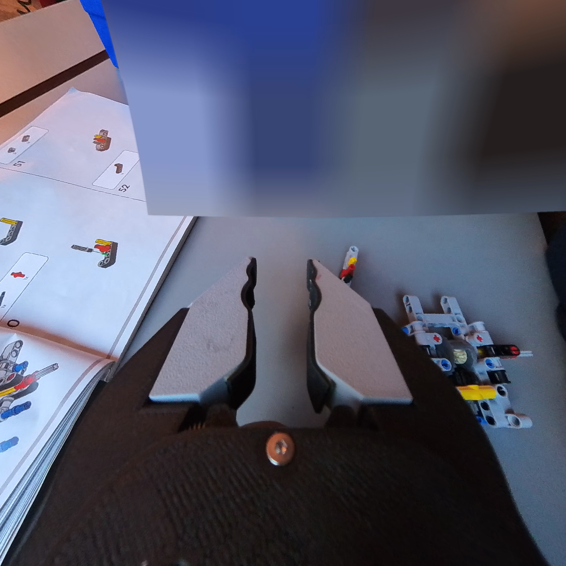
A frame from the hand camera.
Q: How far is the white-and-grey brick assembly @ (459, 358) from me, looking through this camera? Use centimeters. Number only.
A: 16.0
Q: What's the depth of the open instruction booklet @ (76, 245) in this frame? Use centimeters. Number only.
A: 18.0
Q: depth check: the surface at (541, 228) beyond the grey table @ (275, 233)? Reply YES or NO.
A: YES.
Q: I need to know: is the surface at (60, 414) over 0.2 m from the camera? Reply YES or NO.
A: NO.
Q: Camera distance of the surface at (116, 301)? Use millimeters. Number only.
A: 164
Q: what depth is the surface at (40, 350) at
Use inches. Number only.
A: 5.3
